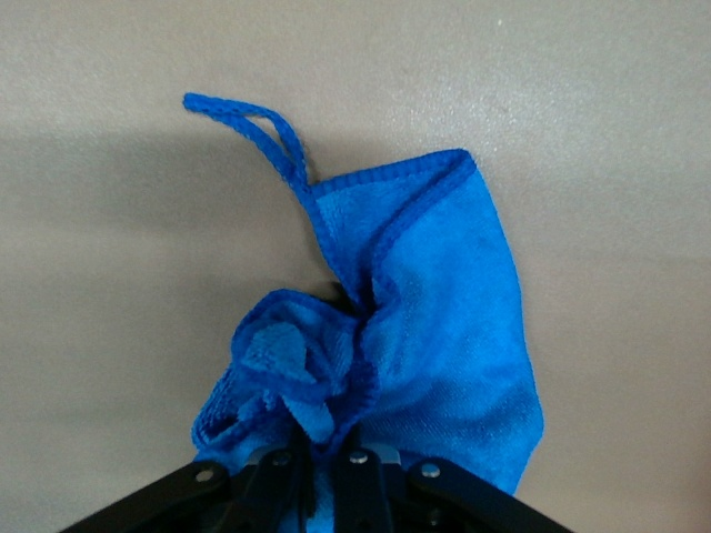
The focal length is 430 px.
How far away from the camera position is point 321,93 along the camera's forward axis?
0.466 ft

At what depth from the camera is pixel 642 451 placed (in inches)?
7.07

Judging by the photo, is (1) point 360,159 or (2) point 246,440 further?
(1) point 360,159

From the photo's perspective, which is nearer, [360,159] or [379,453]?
[379,453]

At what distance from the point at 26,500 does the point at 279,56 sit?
0.696ft

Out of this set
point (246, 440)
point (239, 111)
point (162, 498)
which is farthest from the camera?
point (239, 111)

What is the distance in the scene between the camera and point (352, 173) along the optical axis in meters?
0.144

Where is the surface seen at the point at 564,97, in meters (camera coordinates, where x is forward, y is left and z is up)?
(0.143, -0.069, 0.057)

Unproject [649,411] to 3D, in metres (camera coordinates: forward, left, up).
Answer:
(0.174, -0.119, -0.059)

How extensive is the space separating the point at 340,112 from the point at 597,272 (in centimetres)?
11.0

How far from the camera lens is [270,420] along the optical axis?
124 mm

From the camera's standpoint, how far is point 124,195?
0.495 feet

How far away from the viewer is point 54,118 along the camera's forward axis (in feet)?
0.473

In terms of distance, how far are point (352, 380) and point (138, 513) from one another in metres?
0.065

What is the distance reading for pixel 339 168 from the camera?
5.85 inches

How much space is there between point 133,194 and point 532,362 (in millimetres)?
162

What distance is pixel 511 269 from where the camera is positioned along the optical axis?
152 mm

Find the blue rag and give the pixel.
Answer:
(446,333)
